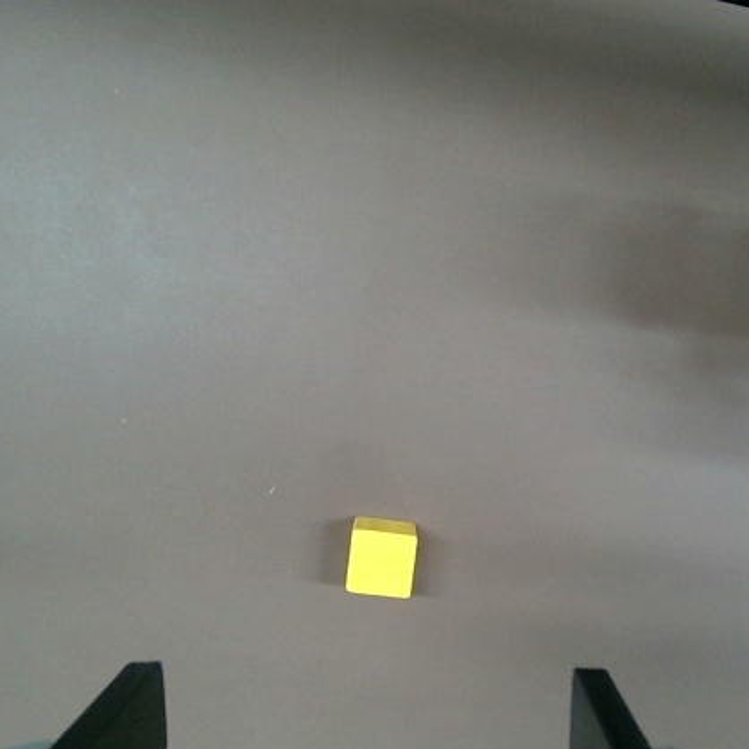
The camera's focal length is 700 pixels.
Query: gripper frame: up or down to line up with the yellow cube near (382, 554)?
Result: Down.
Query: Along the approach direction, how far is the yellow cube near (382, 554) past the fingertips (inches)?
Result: About 14.0 in.
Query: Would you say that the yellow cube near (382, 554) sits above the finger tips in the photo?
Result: Yes.
